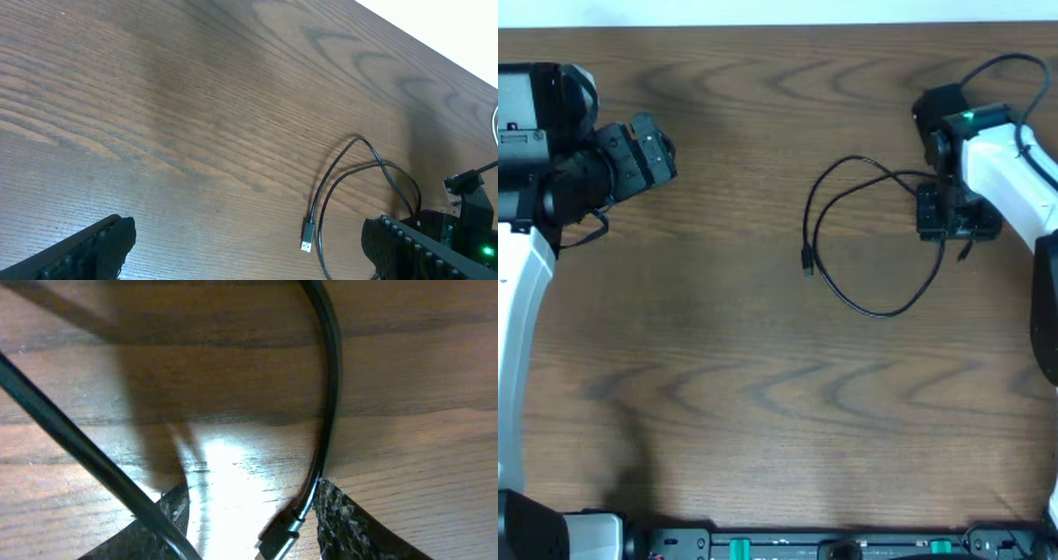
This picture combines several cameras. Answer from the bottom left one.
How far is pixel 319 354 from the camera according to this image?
78 mm

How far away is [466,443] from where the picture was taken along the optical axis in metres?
0.102

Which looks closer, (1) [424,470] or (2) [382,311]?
(2) [382,311]

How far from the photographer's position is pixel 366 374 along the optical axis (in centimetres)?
8.3

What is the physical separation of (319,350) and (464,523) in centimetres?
12.2

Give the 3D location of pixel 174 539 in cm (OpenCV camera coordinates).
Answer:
(-2.1, 3.4, 7.1)

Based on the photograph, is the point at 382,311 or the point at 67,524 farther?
the point at 67,524

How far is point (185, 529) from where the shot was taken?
0.098 metres

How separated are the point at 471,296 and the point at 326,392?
50 millimetres

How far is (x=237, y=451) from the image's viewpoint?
9.0 centimetres

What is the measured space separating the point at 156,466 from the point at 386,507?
0.328ft

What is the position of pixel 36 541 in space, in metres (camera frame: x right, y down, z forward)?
(-0.082, 0.047, 0.097)

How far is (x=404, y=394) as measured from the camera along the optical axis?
0.289 feet

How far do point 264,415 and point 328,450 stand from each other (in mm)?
29

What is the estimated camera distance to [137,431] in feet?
0.268

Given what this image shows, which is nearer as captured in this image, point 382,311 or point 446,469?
point 382,311

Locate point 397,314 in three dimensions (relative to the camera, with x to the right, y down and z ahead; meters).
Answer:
(0.044, -0.031, 0.075)

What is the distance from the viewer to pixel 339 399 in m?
0.085

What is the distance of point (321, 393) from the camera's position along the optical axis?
84mm

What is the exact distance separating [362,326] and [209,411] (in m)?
0.053

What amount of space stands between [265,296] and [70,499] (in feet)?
0.313
